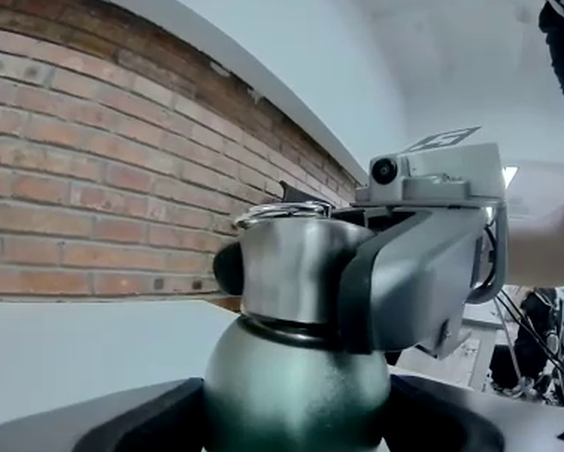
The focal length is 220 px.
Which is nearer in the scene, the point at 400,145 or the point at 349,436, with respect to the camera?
the point at 349,436

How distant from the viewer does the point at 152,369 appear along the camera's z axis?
20.6 centimetres

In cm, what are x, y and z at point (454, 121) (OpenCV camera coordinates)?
(186.9, -124.8, 208.5)

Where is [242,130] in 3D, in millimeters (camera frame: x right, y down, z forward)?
(-131, -319, 740)

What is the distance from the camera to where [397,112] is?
1963mm

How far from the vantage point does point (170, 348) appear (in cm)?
26.5

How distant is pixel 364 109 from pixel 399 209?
137.3 cm

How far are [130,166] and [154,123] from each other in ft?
0.422

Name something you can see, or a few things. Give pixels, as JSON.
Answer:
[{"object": "brick wall", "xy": [84, 190]}]

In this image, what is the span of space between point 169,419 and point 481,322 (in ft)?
3.164

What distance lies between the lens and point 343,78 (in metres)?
1.048

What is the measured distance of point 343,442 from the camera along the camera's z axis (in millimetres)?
59

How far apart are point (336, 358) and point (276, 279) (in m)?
0.037

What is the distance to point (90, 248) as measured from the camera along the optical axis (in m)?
0.396

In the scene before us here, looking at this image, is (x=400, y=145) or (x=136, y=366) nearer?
(x=136, y=366)

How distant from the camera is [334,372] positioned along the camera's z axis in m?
0.068

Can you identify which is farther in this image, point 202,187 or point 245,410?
point 202,187

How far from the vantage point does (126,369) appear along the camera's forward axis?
19.2cm
